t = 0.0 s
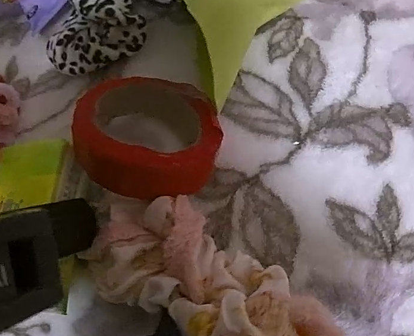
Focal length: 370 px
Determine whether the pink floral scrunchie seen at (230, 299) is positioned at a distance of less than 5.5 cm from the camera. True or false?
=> False
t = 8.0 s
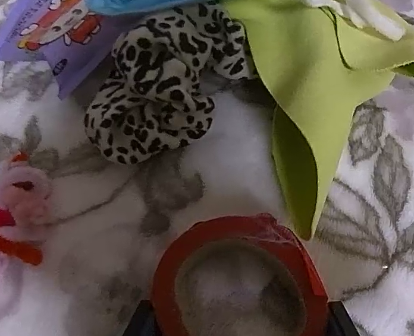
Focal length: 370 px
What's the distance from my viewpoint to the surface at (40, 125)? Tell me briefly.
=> Maybe 16.9 cm.
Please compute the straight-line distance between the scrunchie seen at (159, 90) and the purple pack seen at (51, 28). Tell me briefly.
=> The distance is about 8.0 cm.
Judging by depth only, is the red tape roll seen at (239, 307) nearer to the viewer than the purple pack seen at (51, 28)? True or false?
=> True
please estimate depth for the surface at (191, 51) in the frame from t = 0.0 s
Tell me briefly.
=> Somewhere near 16.8 cm.
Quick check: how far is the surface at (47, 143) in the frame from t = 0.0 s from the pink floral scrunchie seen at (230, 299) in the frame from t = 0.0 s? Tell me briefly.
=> The distance is about 9.0 cm.
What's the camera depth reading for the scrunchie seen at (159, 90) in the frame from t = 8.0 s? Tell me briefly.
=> The scrunchie seen at (159, 90) in the frame from t = 8.0 s sits about 12.4 cm away.
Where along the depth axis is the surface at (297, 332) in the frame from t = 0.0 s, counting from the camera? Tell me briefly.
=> Roughly 8.7 cm.
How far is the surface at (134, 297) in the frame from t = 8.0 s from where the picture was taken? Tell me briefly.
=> It's 12.9 cm away.
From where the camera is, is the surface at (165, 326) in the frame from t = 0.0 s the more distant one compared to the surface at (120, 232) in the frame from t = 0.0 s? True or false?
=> False
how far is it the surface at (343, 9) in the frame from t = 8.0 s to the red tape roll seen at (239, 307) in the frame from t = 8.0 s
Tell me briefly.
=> About 11.9 cm apart.
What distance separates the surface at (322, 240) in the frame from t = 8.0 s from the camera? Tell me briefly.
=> Estimated at 12.8 cm.
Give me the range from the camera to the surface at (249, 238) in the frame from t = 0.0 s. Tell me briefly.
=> About 13.1 cm.
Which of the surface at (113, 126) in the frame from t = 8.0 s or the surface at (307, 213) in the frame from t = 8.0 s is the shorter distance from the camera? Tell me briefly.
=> The surface at (307, 213) in the frame from t = 8.0 s.
